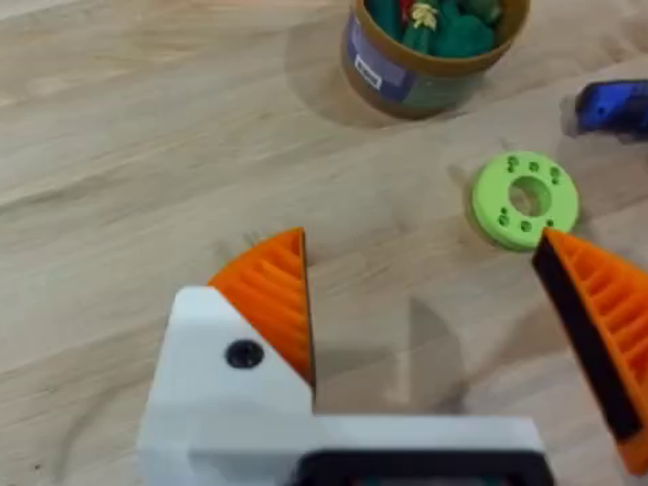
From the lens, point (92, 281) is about 30 cm away.
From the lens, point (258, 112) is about 34 cm away.
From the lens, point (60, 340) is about 29 cm away.
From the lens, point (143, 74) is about 33 cm away.
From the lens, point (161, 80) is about 34 cm away.
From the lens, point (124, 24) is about 34 cm away.
